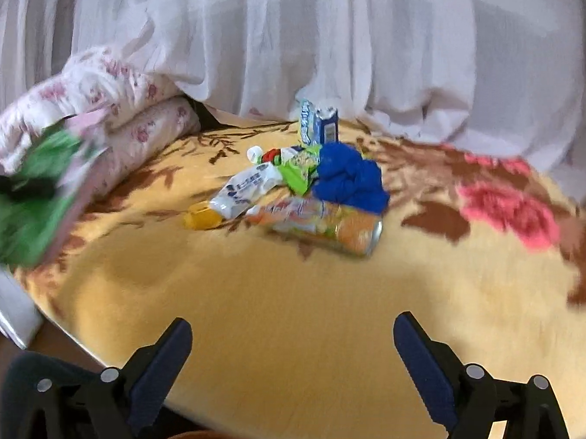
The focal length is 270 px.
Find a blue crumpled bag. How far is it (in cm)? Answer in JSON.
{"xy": [351, 182], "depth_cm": 29.8}
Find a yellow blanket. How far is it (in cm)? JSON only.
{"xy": [291, 306], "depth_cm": 20.1}
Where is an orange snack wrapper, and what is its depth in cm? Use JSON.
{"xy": [325, 221], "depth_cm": 26.7}
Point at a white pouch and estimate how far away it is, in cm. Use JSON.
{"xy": [247, 191], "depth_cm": 35.9}
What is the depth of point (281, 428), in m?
0.138
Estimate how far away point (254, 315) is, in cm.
19.5
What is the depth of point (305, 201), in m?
0.302
